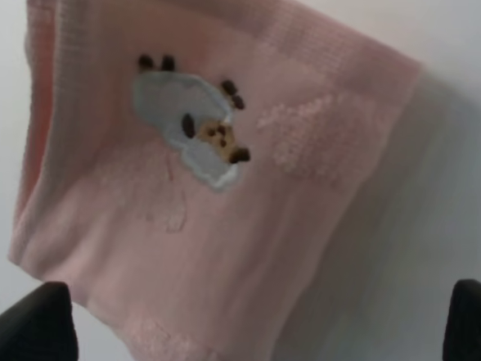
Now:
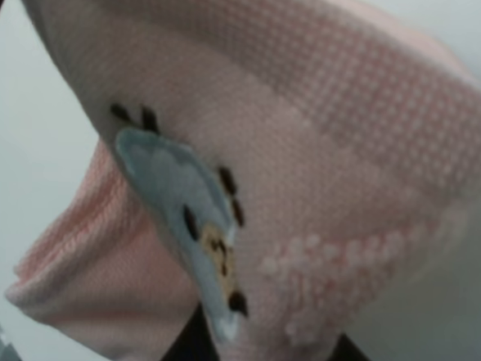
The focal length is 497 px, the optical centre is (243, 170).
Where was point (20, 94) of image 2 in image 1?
out of view
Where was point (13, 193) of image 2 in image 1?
out of view
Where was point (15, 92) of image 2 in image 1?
out of view
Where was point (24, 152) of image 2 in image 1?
out of view
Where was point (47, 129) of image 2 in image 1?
out of view
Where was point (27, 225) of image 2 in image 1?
out of view
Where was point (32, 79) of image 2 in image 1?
out of view
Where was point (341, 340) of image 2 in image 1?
on the gripper
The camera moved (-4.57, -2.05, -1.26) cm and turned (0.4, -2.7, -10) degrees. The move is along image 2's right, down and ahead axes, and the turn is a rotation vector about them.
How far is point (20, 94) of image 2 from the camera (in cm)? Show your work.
Same point in image 1: out of view, so can't triangulate
Depth ≈ 30.9 cm
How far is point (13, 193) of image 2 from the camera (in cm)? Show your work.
Same point in image 1: out of view, so can't triangulate
Depth ≈ 32.6 cm
